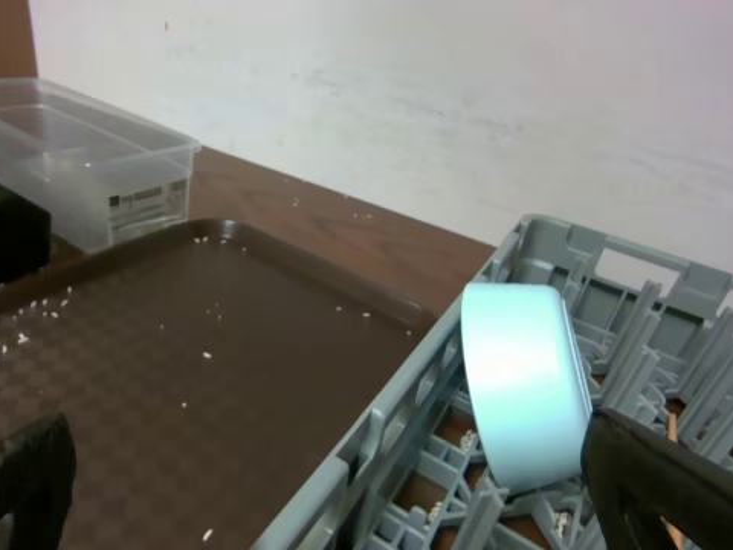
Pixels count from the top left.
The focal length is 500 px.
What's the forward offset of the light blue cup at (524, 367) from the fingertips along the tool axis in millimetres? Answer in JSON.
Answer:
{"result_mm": 119}
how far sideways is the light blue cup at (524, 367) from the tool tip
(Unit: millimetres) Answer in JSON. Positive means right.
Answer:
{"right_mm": 89}
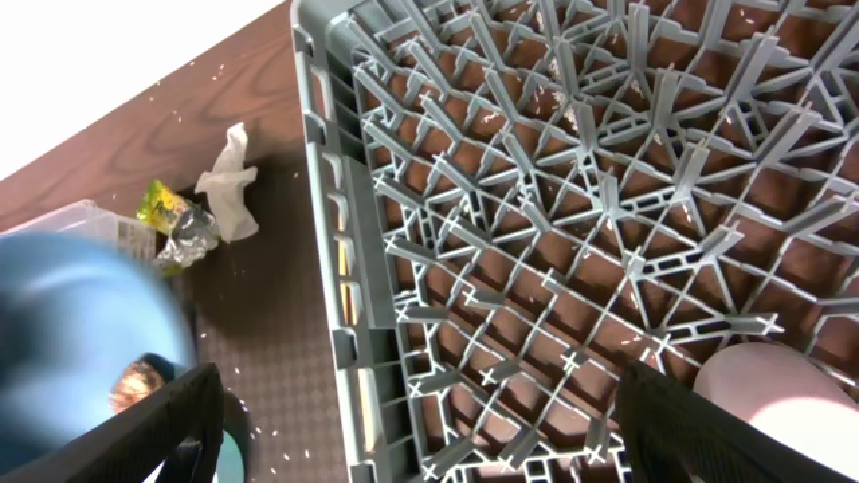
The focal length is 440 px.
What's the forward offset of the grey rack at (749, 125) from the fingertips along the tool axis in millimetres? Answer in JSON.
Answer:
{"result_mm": 253}
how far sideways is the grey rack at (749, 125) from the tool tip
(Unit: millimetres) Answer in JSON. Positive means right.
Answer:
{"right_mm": 236}
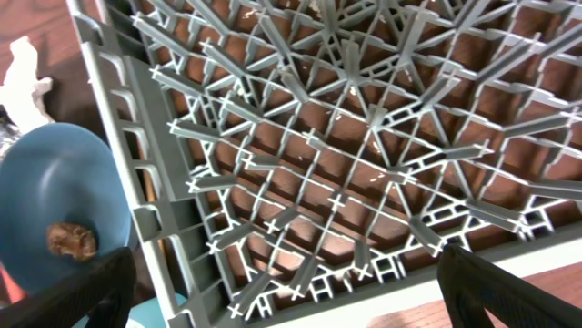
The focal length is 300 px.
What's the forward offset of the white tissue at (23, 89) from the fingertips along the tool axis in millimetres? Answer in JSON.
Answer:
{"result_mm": 298}
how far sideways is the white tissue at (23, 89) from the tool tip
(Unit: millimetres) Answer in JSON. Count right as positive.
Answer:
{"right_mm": -336}
